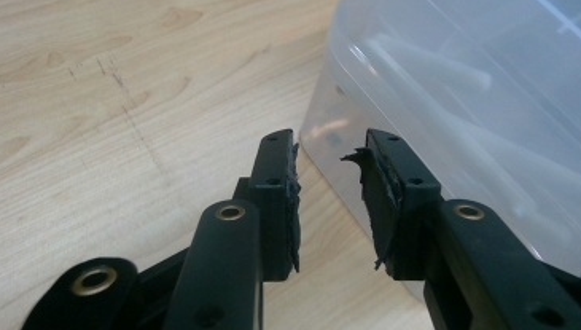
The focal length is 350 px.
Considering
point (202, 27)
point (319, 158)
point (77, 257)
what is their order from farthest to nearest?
1. point (202, 27)
2. point (319, 158)
3. point (77, 257)

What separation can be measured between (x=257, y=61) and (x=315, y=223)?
5.98 inches

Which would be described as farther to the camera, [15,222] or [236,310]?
[15,222]

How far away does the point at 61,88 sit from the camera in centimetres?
25.6

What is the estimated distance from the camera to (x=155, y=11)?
0.31 meters

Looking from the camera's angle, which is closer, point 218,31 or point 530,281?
point 530,281

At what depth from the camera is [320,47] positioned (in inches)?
12.82

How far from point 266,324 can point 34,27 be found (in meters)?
0.28

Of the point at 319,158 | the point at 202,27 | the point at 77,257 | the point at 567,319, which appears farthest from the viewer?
the point at 202,27

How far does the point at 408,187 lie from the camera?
0.08 metres

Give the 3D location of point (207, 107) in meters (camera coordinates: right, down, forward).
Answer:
(-0.064, -0.045, 0.272)

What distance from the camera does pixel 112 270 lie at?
0.207 feet

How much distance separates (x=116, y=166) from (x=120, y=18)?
14.1 cm

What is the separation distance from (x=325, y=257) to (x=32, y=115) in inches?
8.82

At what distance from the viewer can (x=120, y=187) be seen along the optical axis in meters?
0.23

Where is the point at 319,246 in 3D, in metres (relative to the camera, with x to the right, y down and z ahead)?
(0.020, 0.056, 0.238)

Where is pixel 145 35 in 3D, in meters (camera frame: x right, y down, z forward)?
(-0.121, -0.108, 0.292)

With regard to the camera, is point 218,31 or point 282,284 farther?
point 218,31

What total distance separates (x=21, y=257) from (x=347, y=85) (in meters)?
0.21

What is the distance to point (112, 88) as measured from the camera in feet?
0.87

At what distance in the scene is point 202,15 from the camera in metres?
0.32

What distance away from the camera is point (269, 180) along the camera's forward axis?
8.4cm

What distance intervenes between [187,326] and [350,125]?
6.93 inches
